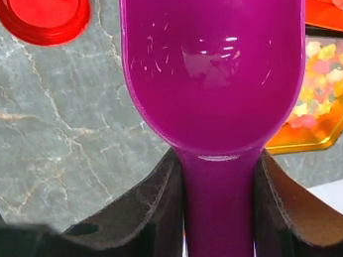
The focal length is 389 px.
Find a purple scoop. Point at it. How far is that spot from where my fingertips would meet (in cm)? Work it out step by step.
Where the fingertips would meet: pixel (219, 153), depth ≈ 14.9 cm
Purple scoop: pixel (207, 9), depth ≈ 12.0 cm
Forward = object depth - fingertip depth = 12.0 - 14.9 = -2.9 cm
Right of the fingertips ≈ -0.3 cm
Down from the fingertips ≈ -4.8 cm
Total distance = √(forward² + right² + down²) = √((-2.9)² + (-0.3)² + (-4.8)²) = 5.6 cm
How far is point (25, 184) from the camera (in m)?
0.428
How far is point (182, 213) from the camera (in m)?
0.115
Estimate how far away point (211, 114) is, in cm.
12.1
